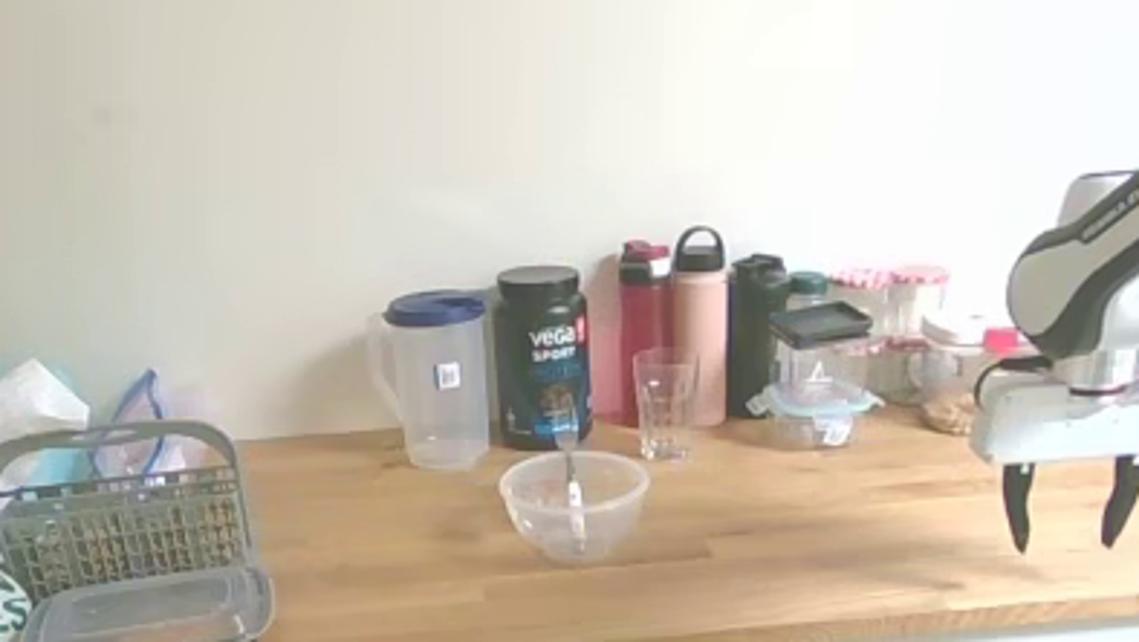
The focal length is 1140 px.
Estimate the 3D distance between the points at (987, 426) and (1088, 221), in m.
0.235
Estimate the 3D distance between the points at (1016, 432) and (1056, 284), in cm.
19.8
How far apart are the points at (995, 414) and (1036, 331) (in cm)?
14.3
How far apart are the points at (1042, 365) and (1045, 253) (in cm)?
17.1
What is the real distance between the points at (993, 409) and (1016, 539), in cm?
14.6
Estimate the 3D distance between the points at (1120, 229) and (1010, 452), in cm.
27.2
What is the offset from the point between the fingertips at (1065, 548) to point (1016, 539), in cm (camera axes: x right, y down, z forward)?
-5.0, -0.9, -0.7
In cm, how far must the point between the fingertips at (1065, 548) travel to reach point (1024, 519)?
6.4
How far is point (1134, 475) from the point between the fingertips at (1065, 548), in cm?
9.1
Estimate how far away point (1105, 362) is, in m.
0.982
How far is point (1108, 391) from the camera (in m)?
1.007
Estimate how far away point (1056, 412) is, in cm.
102.5
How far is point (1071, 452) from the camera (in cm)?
103.8
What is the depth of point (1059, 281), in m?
0.860
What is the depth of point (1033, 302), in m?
0.883
